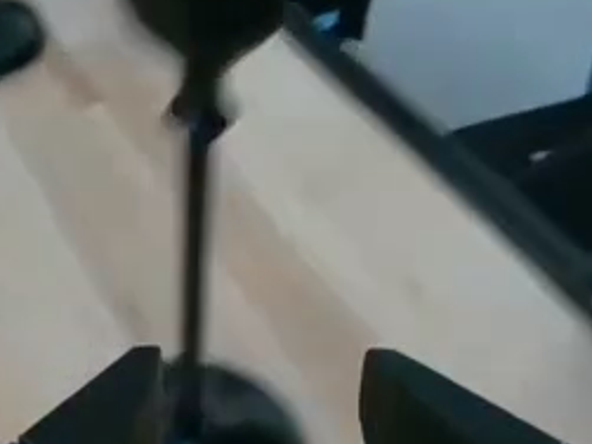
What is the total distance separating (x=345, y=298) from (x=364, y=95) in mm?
115

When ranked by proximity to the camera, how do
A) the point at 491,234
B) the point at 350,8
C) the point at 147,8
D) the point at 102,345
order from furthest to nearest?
the point at 350,8
the point at 491,234
the point at 102,345
the point at 147,8

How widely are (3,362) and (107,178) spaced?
8.9 cm

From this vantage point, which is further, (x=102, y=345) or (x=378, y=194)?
(x=378, y=194)

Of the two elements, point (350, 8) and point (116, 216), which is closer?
point (116, 216)

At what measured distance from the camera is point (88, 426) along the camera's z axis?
7.6 centimetres

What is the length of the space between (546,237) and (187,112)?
0.205m

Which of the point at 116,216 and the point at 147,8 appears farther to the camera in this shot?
the point at 116,216

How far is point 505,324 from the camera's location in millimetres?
264

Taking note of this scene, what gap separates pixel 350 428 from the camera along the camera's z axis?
0.753ft

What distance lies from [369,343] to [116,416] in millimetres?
179

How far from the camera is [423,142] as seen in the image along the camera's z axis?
12.82 inches

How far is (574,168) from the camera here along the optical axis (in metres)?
0.636

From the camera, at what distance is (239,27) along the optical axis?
106mm

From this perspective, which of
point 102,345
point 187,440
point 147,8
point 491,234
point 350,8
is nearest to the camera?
point 147,8

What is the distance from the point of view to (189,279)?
0.152 meters

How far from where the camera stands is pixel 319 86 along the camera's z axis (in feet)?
1.137

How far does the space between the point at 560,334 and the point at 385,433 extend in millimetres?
183

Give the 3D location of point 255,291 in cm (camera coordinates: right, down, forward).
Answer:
(-1.4, 2.4, 26.1)

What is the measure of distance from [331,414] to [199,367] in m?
0.069

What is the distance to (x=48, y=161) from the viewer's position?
295 millimetres

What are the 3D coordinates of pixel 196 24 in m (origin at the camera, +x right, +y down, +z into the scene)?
(-0.014, -0.027, 0.104)

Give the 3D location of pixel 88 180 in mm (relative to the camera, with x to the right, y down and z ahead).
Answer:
(-81, -16, 290)
